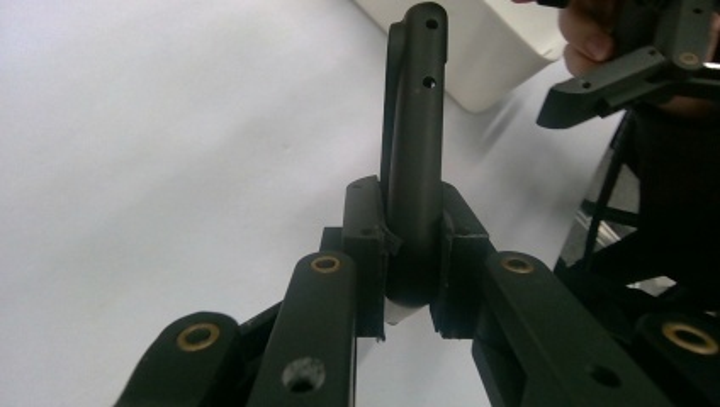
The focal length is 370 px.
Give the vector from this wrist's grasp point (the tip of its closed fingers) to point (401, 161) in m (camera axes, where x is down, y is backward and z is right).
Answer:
(-0.013, 0.018, 0.001)

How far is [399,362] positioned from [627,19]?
0.244m

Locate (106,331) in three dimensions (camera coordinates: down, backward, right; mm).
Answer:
(71, -202, -140)

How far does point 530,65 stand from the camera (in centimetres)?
29.2

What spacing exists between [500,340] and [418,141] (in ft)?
0.164

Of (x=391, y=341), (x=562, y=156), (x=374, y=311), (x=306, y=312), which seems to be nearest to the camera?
(x=306, y=312)

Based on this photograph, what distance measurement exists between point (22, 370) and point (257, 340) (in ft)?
0.645

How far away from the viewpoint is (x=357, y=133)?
0.310 m

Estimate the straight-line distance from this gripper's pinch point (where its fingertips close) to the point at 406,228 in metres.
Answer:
0.024

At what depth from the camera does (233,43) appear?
29.2 centimetres

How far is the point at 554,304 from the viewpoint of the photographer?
0.199 feet

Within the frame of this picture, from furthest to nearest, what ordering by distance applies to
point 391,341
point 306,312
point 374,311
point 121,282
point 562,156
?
point 562,156 > point 391,341 > point 121,282 > point 374,311 > point 306,312

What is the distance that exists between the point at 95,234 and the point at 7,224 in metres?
0.041

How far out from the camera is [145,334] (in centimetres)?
20.8

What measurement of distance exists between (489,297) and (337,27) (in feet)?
1.073

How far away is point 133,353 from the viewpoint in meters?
0.203

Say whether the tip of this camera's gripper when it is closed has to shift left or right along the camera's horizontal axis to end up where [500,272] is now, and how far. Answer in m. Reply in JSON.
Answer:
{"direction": "right", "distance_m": 0.017}

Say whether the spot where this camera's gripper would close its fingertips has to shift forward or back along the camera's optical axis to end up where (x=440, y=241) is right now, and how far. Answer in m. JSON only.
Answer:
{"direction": "back", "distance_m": 0.025}

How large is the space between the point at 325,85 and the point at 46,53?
0.189 meters

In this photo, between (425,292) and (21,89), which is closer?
(425,292)

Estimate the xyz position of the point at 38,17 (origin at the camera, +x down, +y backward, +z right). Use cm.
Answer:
(-12.3, -24.1, -21.2)

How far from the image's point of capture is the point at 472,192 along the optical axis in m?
0.339

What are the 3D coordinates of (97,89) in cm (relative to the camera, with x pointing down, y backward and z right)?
(-7.6, -24.1, -17.3)

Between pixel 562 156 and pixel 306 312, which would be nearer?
pixel 306 312

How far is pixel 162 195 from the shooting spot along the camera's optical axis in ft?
0.774

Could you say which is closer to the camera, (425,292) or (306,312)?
(306,312)

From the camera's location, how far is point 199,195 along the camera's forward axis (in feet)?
0.803
